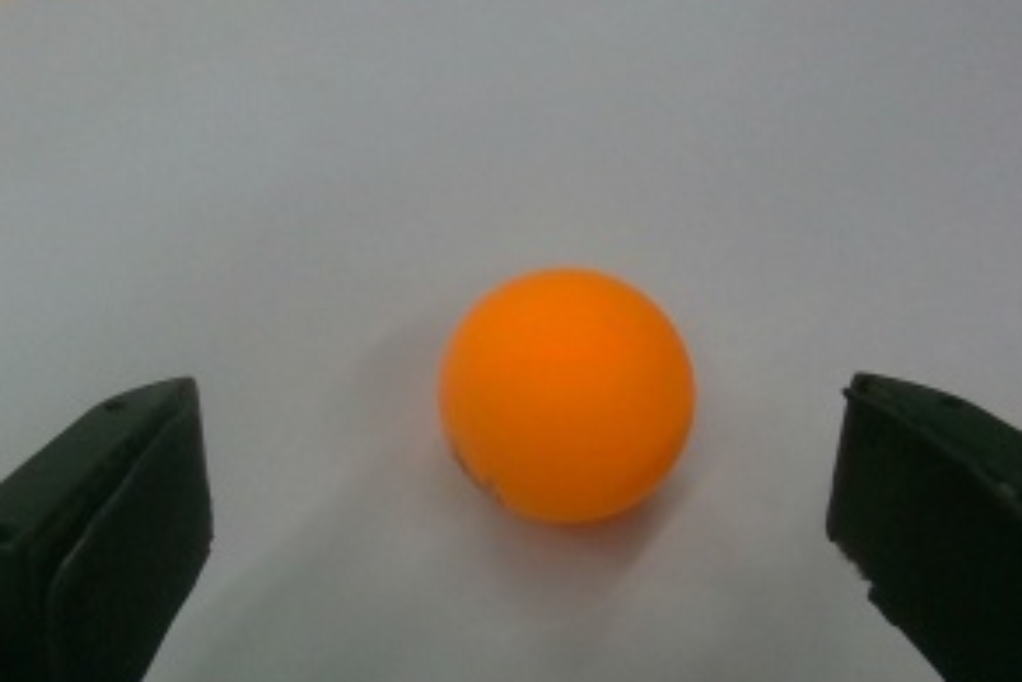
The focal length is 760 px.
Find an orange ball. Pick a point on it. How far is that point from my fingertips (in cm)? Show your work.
Where the fingertips would meet: pixel (509, 418), depth: about 11.4 cm
Orange ball: pixel (565, 375), depth: about 10.6 cm
Ahead = object depth - fingertip depth = 10.6 - 11.4 = -0.8 cm
Right of the fingertips: about 0.7 cm
Down from the fingertips: about -0.6 cm
Straight-line distance = sqrt(ahead^2 + right^2 + down^2) = sqrt((-0.8)^2 + 0.7^2 + (-0.6)^2) = 1.2 cm
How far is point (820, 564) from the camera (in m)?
0.130
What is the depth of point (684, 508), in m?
0.134
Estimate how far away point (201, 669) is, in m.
0.115
